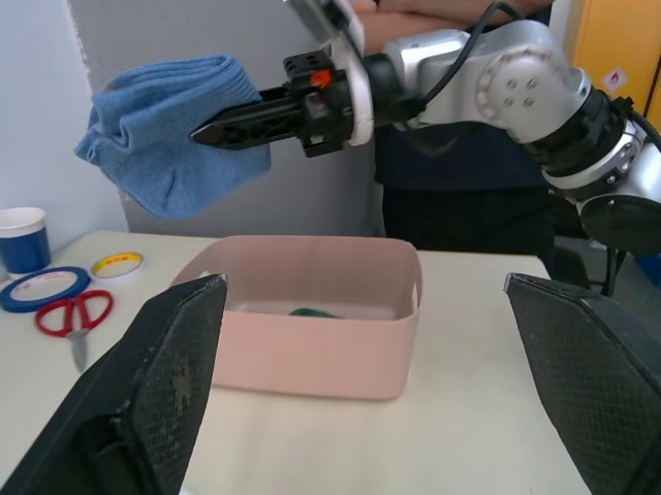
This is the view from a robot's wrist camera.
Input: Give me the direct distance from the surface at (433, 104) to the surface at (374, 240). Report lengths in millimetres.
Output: It's about 206 millimetres.
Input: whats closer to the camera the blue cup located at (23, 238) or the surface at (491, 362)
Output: The surface at (491, 362), it seems.
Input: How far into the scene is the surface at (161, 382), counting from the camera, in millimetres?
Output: It's about 63 millimetres away.
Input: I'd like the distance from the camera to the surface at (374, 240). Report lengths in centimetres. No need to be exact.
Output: It's 46 centimetres away.
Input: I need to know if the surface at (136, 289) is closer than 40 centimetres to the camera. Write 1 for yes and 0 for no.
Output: 0
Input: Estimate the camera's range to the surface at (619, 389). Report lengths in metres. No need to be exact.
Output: That's 0.06 metres.
